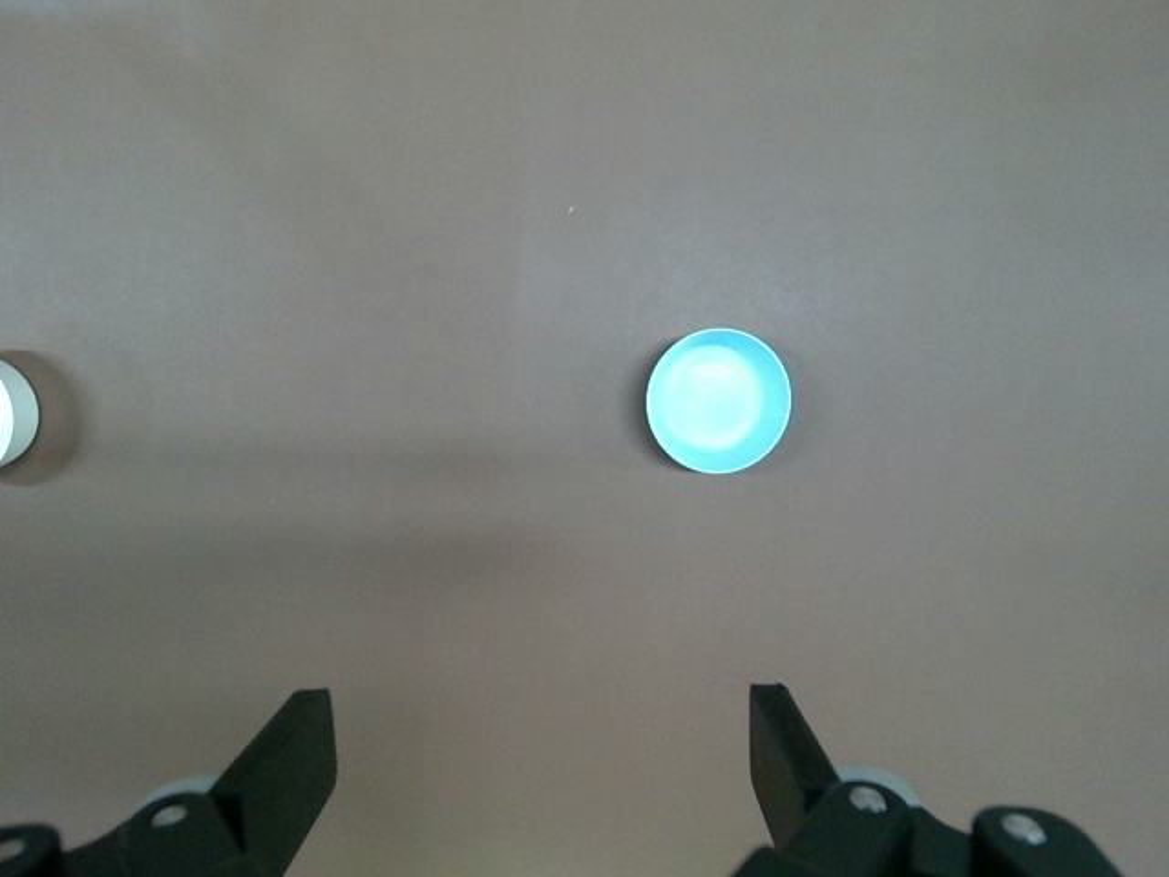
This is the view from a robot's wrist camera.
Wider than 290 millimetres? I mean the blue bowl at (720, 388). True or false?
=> false
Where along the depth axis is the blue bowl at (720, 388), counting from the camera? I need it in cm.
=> around 62.4 centimetres
